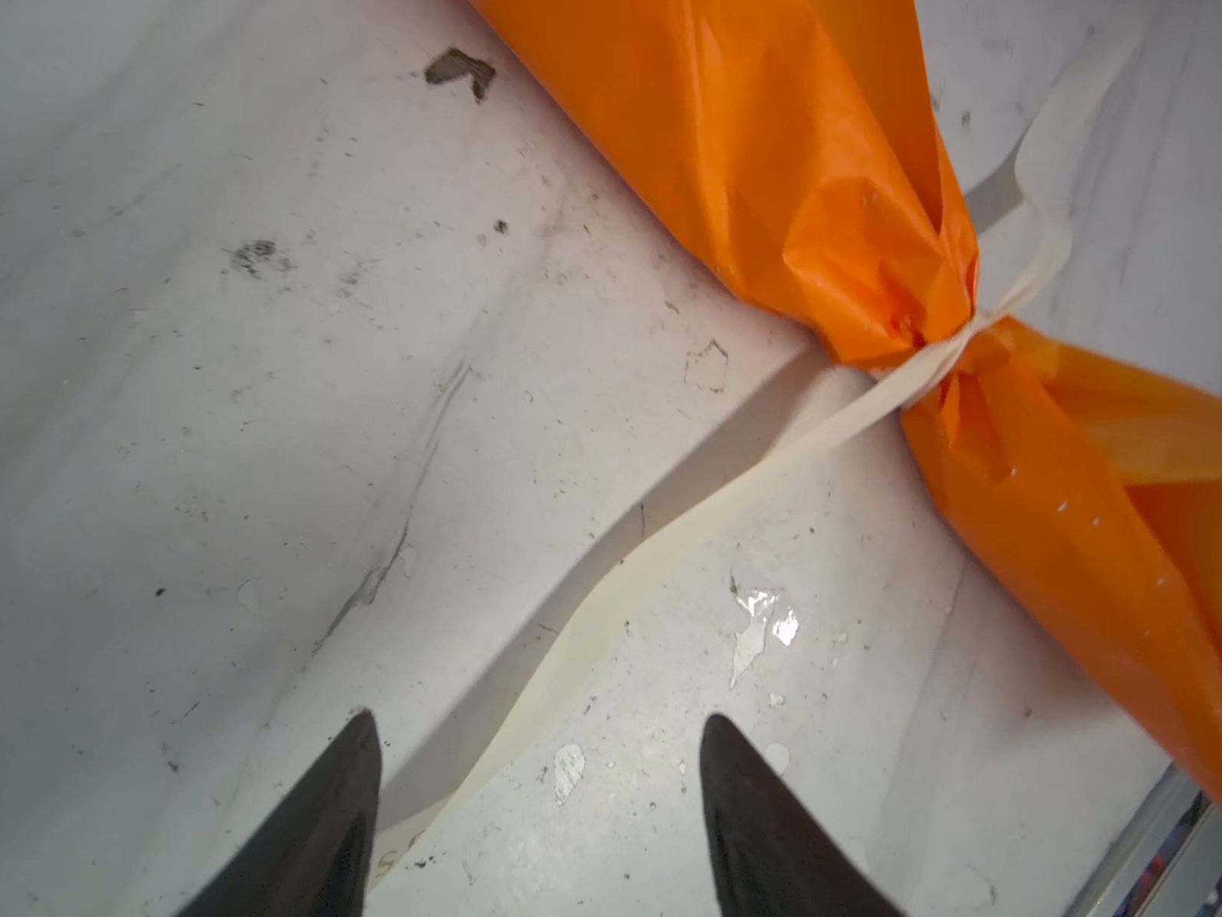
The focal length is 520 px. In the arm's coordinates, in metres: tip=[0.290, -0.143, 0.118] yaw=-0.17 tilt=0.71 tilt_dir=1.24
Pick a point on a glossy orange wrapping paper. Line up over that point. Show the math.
Glossy orange wrapping paper: at (1110, 485)
Where the gripper would land: (501, 665)
Offset right in the image ~ 0.203 m
Offset up in the image ~ 0.056 m
Image right, in the arm's axes = (cos(yaw), sin(yaw)) = (cos(-0.17), sin(-0.17)) = (0.986, -0.169)
Image up, in the arm's axes = (-sin(yaw), cos(yaw)) = (0.169, 0.986)
Move = offset right * image right + offset up * image up = 0.203 * (0.986, -0.169) + 0.056 * (0.169, 0.986) = (0.210, 0.021) m
Goal = tip + move = (0.290, -0.143) + (0.210, 0.021) = (0.500, -0.122) m
Distance to move = sqrt(0.210**2 + 0.021**2) = 0.211 m
Lined up before moving (within 0.02 m)? 0.211 >= 0.02, so no
